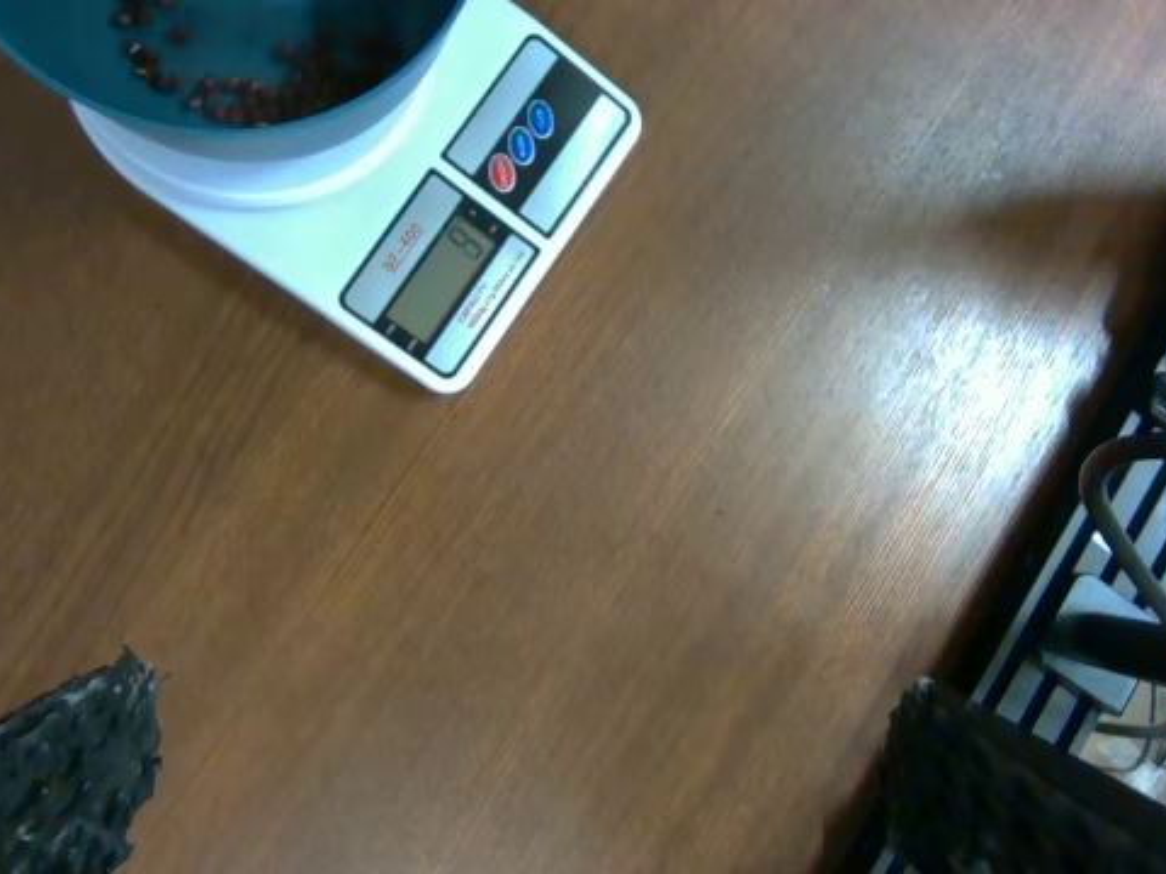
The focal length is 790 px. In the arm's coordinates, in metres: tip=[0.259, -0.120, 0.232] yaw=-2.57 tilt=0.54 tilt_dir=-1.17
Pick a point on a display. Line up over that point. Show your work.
Display: at (462, 251)
Where the gripper would land: (473, 557)
Gap right in the image ≈ -0.007 m
Gap up in the image ≈ 0.127 m
Image right, in the arm's axes = (cos(yaw), sin(yaw)) = (cos(-2.57), sin(-2.57)) = (-0.841, -0.541)
Image up, in the arm's axes = (-sin(yaw), cos(yaw)) = (0.541, -0.841)
Move = gap right × image right + gap up × image up = -0.007 × (-0.841, -0.541) + 0.127 × (0.541, -0.841) = (0.075, -0.103) m
Target = tip + move = (0.259, -0.120) + (0.075, -0.103) = (0.334, -0.223) m
Length of the move = √(0.075² + (-0.103)²) = 0.127 m
Lined up to begin with (within 0.02 m)? 0.127 ≥ 0.02, so no
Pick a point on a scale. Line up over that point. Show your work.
Scale: at (406, 226)
Where the gripper would land: (473, 557)
Gap right in the image ≈ -0.030 m
Gap up in the image ≈ 0.135 m
Image right, in the arm's axes = (cos(yaw), sin(yaw)) = (cos(-2.57), sin(-2.57)) = (-0.841, -0.541)
Image up, in the arm's axes = (-sin(yaw), cos(yaw)) = (0.541, -0.841)
Move = gap right × image right + gap up × image up = -0.030 × (-0.841, -0.541) + 0.135 × (0.541, -0.841) = (0.098, -0.097) m
Target = tip + move = (0.259, -0.120) + (0.098, -0.097) = (0.357, -0.217) m
Length of the move = √(0.098² + (-0.097)²) = 0.138 m
Lined up to begin with (within 0.02 m)? 0.138 ≥ 0.02, so no
